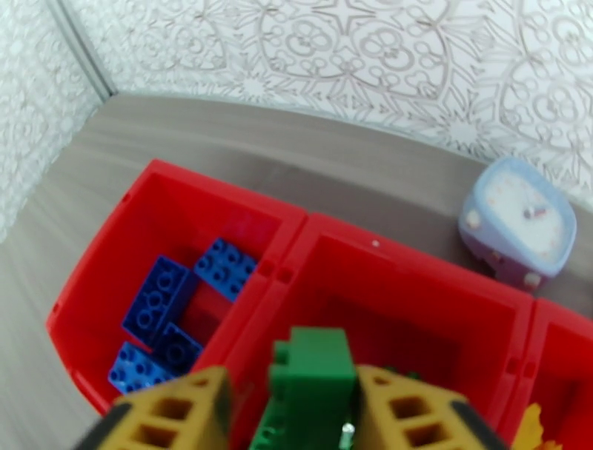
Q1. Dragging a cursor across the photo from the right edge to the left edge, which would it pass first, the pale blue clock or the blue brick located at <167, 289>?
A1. the pale blue clock

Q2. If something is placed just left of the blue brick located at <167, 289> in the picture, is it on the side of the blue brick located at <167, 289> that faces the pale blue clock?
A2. no

